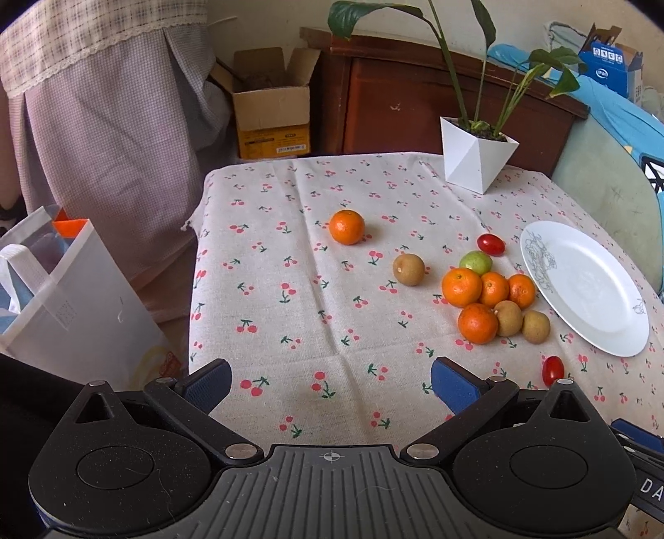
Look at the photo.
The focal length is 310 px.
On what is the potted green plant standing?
The potted plant is standing on a table covered with a patterned cloth.

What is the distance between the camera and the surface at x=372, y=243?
I'd estimate 0.284 m.

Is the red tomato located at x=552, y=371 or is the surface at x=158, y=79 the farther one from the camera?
The surface at x=158, y=79 lies farther out.

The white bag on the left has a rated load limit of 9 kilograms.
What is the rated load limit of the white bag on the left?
9 kilograms

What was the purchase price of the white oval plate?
The price of the plate cannot be determined from the photo.

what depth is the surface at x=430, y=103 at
I'd estimate 0.362 m.

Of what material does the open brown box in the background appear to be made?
The open brown box appears to be made of cardboard.

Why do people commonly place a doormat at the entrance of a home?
People place a doormat there so that dirt and moisture can be wiped from shoes before entering.

